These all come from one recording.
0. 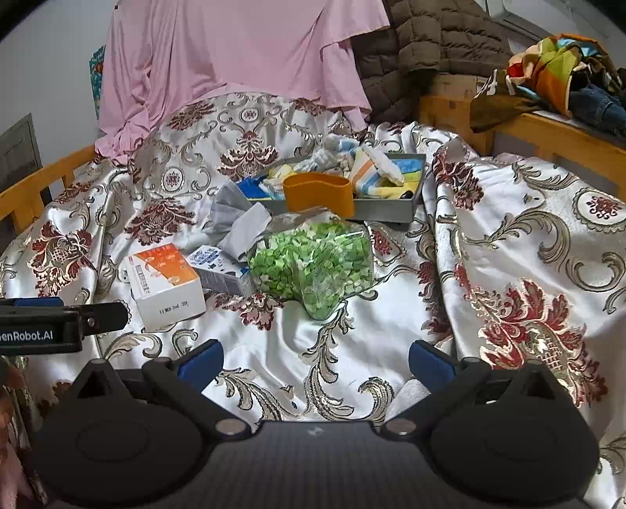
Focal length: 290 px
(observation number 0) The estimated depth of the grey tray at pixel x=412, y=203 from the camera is 0.367 m.
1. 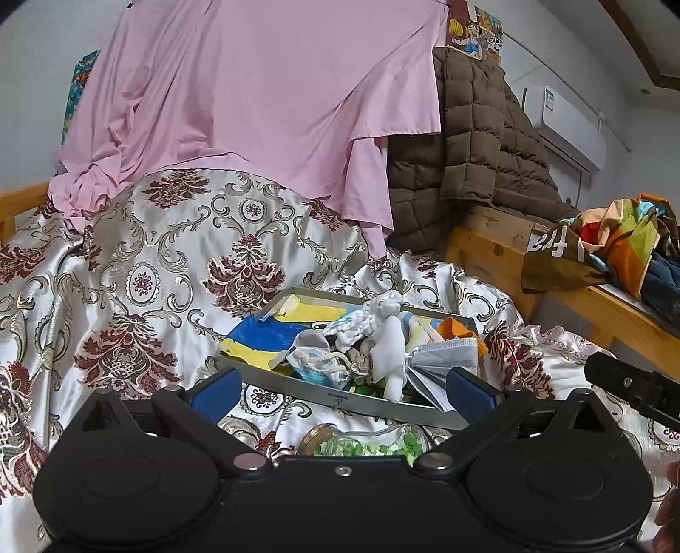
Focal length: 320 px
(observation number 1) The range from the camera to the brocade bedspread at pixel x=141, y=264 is 0.474 m.
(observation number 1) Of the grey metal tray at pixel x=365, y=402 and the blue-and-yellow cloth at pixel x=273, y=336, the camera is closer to the grey metal tray.
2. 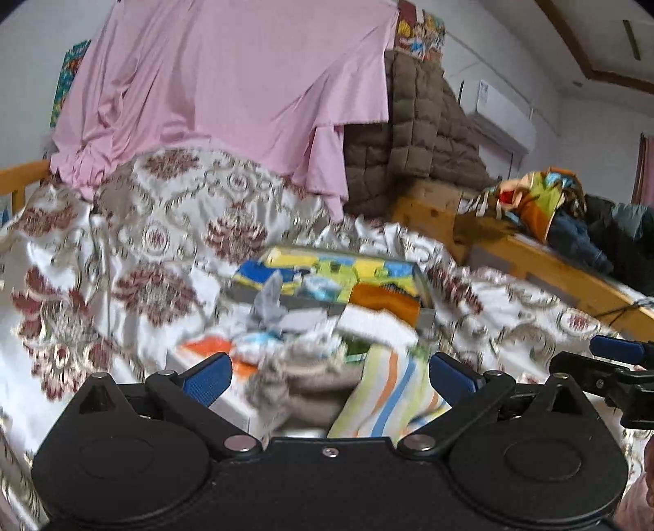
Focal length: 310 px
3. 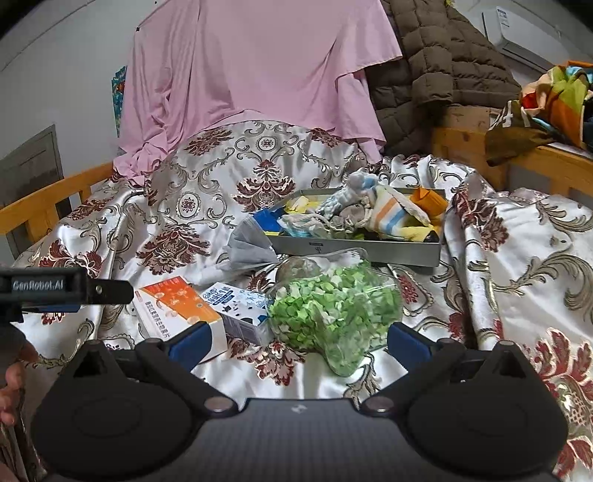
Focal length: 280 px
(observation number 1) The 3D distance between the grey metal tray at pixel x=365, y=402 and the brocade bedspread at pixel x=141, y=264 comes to 0.438 m.
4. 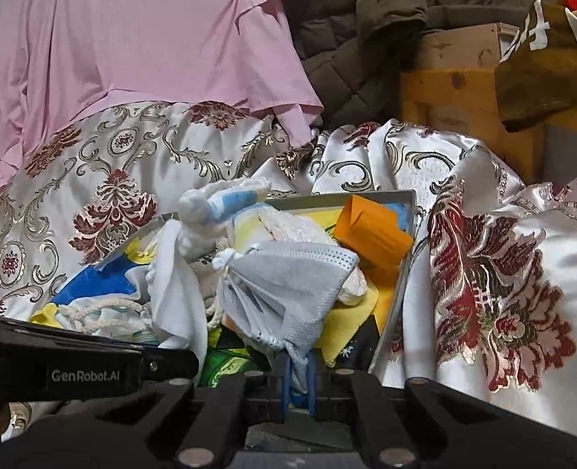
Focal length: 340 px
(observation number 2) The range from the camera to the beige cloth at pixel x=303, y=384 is 0.248 m.
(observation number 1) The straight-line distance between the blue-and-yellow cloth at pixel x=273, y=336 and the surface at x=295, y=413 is 0.167 m.
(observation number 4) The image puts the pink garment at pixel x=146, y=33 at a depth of 0.784 m.
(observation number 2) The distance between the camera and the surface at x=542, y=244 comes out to 0.561 m.
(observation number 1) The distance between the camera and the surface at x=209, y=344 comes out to 0.435 m.
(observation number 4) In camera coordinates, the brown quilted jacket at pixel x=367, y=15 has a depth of 0.445 m.
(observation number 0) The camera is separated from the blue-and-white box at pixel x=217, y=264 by 0.345 m.
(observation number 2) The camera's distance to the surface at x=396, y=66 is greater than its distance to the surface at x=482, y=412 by 0.758 m.
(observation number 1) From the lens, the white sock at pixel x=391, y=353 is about 0.357 m away.
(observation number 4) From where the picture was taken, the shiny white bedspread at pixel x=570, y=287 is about 0.123 m away.
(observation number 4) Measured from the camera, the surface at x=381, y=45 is 0.509 m away.
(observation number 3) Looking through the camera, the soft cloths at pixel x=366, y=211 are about 0.433 m away.
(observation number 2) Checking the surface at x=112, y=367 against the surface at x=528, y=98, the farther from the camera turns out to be the surface at x=528, y=98.
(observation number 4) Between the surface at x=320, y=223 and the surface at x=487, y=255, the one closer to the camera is the surface at x=487, y=255.
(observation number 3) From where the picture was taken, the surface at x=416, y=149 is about 0.735 m away.
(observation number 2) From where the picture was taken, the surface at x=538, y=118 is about 1.872 m away.
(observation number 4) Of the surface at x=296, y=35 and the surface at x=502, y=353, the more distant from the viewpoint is the surface at x=296, y=35.
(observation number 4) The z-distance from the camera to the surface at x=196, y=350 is 0.186 m.
